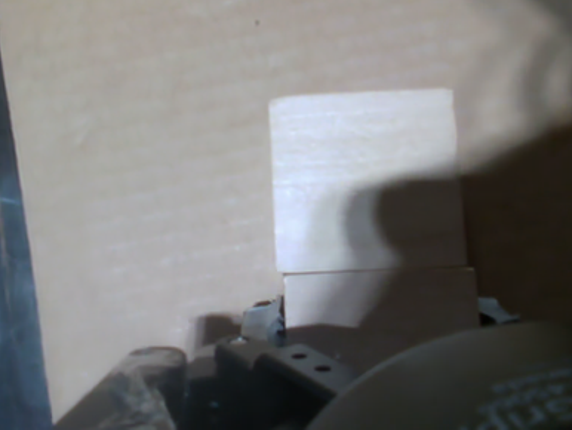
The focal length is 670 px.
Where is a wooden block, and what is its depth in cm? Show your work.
Pixel: (368, 202)
Edge pixels: (272, 185), (456, 177)
Apparent span = √((456 - 272)² + (185 - 177)²) = 184 px
True span ≈ 4.8 cm
Distance = focal length × true span / apparent span = 670 × 4.8 / 184 = 17.5 cm
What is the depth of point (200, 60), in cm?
23.8
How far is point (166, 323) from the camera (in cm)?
22.6
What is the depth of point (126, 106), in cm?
23.8
